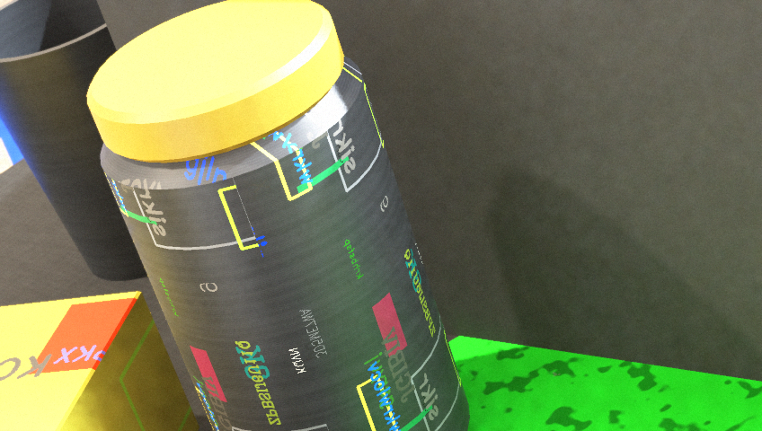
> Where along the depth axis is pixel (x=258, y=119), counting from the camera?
16.7 inches
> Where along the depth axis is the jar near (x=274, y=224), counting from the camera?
17.1 inches
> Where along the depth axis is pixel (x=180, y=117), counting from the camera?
16.6 inches
